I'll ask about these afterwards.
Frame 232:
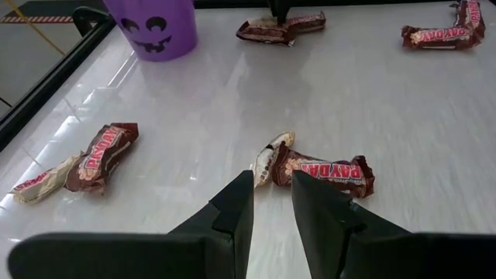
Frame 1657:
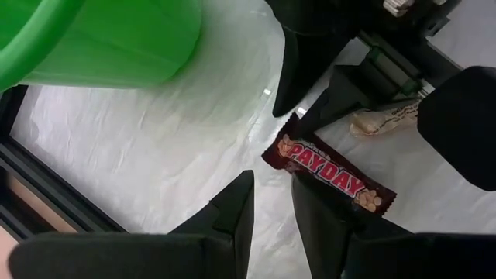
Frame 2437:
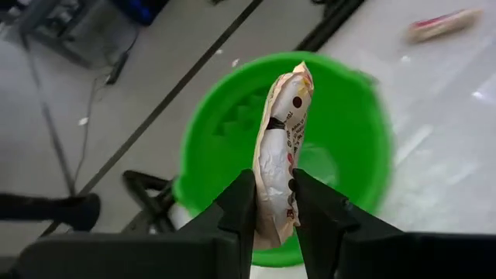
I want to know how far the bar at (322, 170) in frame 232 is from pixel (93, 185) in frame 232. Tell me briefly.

Roughly 8.9 inches.

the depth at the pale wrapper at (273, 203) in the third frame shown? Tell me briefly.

About 3.8 inches.

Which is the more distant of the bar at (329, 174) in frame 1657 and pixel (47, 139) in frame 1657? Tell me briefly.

Probably pixel (47, 139) in frame 1657.

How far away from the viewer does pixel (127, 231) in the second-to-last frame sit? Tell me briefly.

The depth is 9.5 inches.

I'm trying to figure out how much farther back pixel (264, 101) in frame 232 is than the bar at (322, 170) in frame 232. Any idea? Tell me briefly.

3.9 inches, approximately.

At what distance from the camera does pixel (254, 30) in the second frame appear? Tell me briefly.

Its depth is about 8.0 inches.

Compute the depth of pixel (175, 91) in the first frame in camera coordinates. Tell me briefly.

It's about 14.3 inches away.

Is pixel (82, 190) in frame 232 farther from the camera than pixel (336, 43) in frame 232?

Nope.

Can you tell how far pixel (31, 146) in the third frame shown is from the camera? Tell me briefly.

98.7 inches, roughly.

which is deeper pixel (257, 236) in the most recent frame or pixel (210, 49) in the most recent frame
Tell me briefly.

Pixel (210, 49) in the most recent frame, I'd say.

